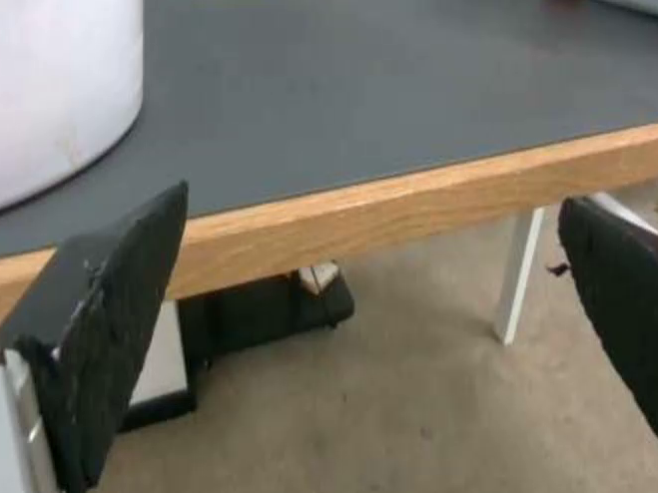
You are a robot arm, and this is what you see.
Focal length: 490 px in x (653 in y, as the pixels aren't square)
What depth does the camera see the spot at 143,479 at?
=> Approximately 40.5 in.
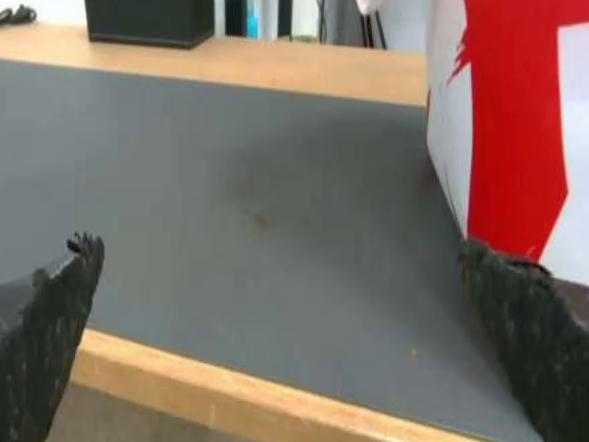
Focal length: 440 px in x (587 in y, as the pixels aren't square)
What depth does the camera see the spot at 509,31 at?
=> Approximately 8.4 in.
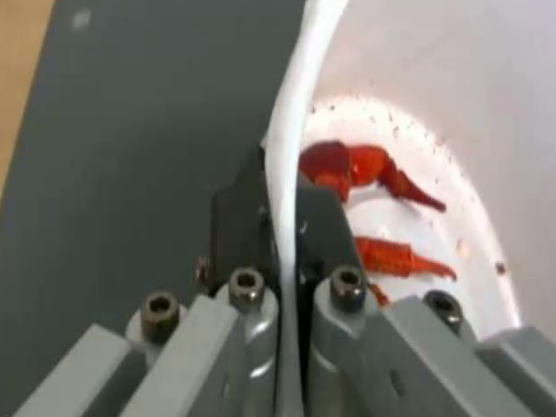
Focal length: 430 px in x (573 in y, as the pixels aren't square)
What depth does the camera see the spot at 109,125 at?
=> Approximately 10.7 in.
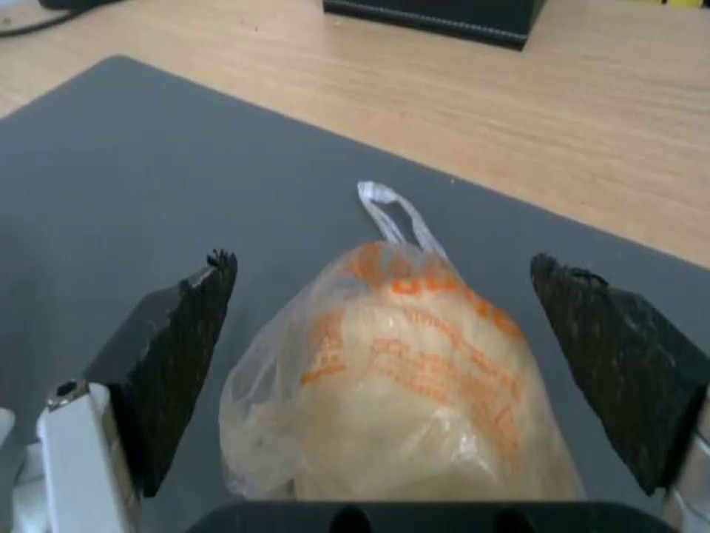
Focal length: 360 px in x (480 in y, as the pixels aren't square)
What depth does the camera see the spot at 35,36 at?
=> Approximately 14.7 in.
